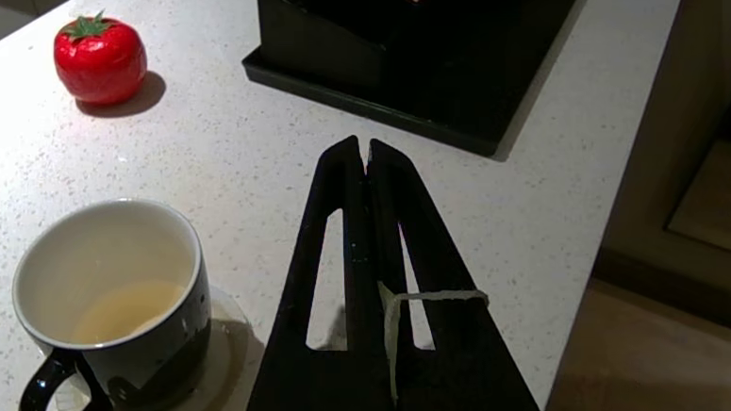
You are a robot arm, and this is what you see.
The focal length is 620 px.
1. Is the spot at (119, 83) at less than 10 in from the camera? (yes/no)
no
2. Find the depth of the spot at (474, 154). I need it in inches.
19.4 in
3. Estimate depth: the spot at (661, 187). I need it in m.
1.228 m
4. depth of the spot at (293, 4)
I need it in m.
0.486 m
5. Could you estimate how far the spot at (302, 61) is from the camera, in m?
0.521 m
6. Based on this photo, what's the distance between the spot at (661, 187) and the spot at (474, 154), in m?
0.878 m
